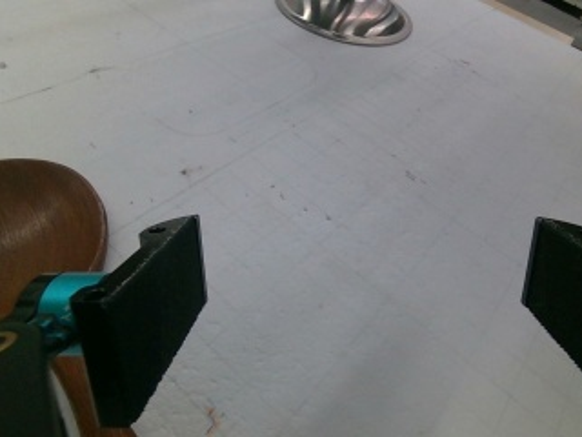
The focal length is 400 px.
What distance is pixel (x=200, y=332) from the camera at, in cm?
18.2 cm

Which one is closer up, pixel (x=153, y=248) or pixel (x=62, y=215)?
Pixel (x=153, y=248)

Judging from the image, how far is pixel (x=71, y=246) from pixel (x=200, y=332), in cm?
7.2 cm

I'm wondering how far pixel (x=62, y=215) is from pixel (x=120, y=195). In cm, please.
3.2 cm

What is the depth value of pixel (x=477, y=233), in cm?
24.0 cm

